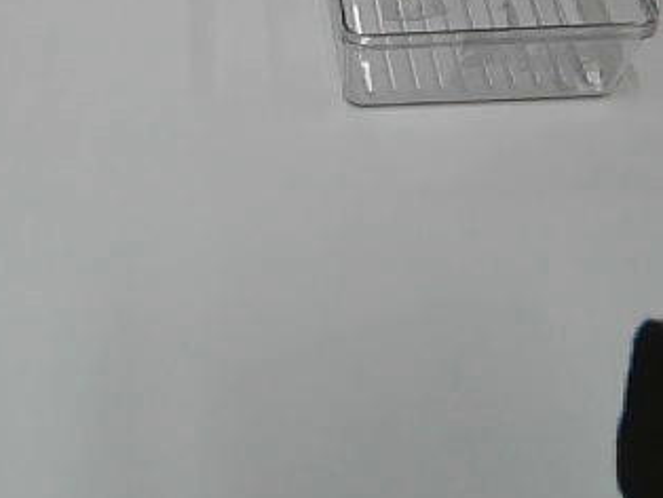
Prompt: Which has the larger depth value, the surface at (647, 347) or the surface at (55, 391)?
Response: the surface at (55, 391)

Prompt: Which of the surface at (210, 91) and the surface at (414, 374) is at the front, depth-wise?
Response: the surface at (414, 374)

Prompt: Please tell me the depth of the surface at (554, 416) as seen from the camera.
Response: about 396 millimetres

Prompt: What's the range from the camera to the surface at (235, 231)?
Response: about 429 millimetres

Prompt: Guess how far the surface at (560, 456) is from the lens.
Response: about 388 millimetres

